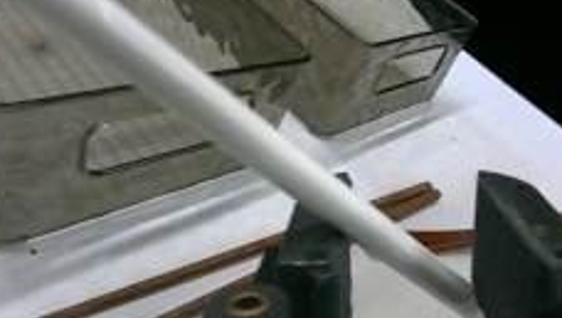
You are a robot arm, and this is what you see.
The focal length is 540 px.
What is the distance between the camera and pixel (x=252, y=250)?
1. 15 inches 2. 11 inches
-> 2
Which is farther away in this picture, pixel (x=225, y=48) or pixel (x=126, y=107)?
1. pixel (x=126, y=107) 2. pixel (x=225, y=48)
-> 2
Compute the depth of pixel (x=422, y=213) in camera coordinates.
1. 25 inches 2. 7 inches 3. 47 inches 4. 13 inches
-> 4
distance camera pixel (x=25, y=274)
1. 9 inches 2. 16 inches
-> 1
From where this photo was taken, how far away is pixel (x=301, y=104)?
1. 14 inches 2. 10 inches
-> 1
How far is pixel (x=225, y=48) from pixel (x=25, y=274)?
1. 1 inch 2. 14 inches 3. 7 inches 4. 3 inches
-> 3
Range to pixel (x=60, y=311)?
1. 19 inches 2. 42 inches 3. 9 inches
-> 3
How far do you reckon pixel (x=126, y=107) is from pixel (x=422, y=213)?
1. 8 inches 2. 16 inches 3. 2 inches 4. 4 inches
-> 1
